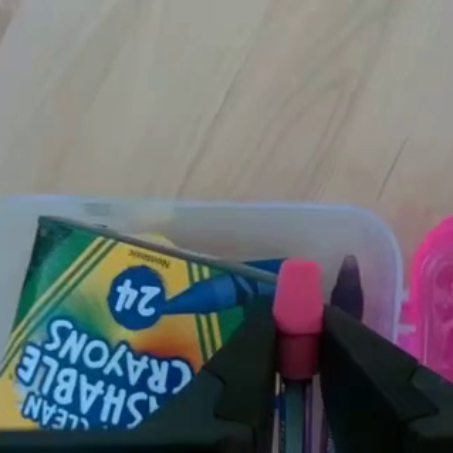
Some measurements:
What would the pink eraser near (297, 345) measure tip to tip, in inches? approx. 1.0 in
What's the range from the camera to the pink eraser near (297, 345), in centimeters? approx. 9.8 cm
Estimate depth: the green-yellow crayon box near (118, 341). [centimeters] approx. 11.6 cm
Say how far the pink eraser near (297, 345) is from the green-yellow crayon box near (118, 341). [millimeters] approx. 48 mm
